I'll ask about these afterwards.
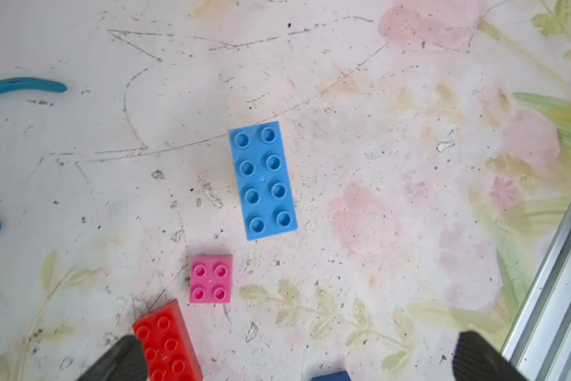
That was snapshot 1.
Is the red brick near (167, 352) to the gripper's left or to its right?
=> Left for the red brick near (167, 352).
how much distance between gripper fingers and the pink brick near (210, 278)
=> It's 202 millimetres.
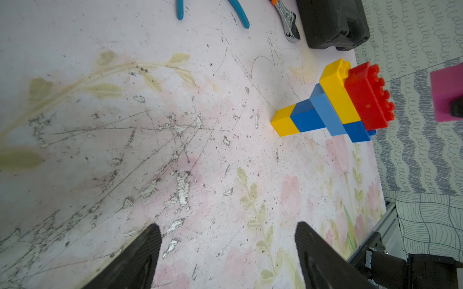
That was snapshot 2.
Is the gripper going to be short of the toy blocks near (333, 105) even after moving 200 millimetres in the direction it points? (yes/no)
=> No
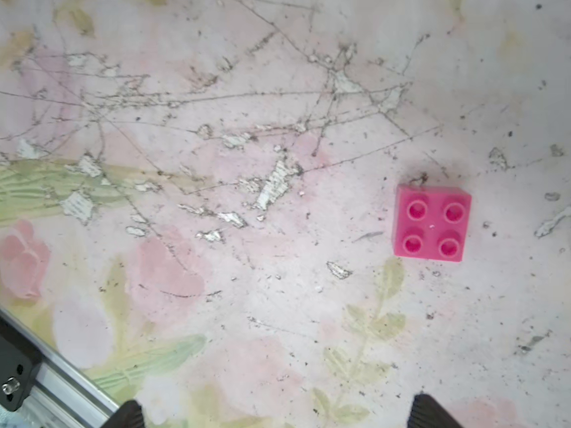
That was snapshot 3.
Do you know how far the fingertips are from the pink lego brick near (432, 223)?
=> The pink lego brick near (432, 223) is 115 millimetres away.
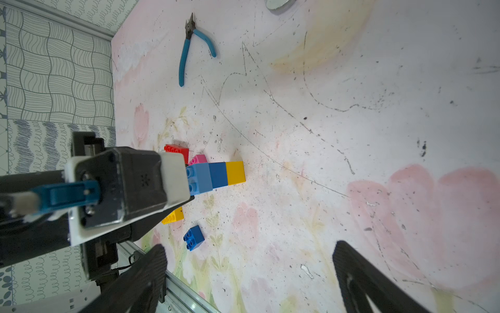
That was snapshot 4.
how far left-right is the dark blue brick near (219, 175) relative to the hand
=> Looks like 39 millimetres left.
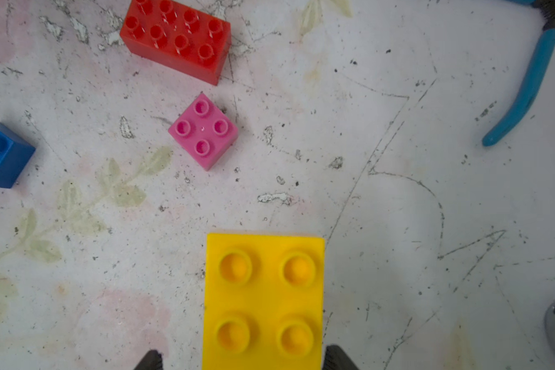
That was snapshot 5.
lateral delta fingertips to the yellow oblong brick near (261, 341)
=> Should be 5 millimetres right.
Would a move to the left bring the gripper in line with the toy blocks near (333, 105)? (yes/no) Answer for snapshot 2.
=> No
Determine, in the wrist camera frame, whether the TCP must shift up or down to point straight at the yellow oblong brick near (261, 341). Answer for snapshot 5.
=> Move up in the image.
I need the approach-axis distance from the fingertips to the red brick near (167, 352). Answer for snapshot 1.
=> 117 millimetres.
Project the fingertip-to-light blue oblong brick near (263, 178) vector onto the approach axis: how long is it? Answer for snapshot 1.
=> 124 millimetres along the approach axis.
